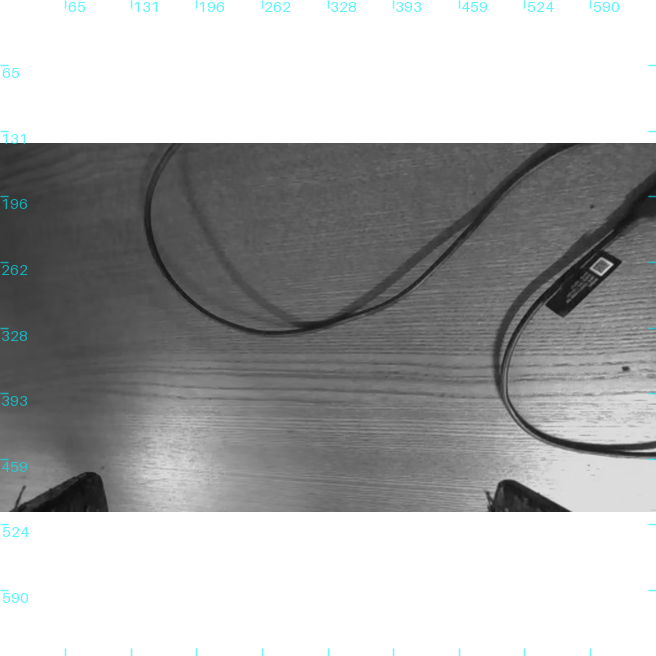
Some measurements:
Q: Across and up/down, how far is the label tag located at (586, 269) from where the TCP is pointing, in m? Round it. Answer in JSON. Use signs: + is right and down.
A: {"right_m": 0.14, "down_m": -0.02}
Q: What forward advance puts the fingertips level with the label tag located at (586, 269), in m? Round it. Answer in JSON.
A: {"value_m": 0.13}
